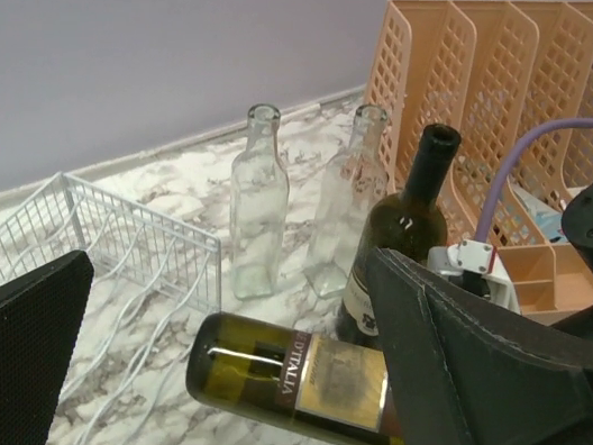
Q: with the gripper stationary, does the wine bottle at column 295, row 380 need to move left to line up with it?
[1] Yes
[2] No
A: [1] Yes
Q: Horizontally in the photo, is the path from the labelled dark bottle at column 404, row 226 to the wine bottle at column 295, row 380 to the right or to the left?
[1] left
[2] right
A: [1] left
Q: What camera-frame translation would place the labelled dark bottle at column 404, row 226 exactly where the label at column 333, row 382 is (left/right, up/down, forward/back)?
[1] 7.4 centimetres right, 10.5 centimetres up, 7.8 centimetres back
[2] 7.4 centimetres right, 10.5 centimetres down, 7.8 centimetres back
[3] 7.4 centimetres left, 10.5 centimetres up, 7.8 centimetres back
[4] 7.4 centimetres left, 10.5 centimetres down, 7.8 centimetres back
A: [4] 7.4 centimetres left, 10.5 centimetres down, 7.8 centimetres back
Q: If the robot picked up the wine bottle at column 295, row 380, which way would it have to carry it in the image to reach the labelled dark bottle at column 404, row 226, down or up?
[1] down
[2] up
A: [2] up
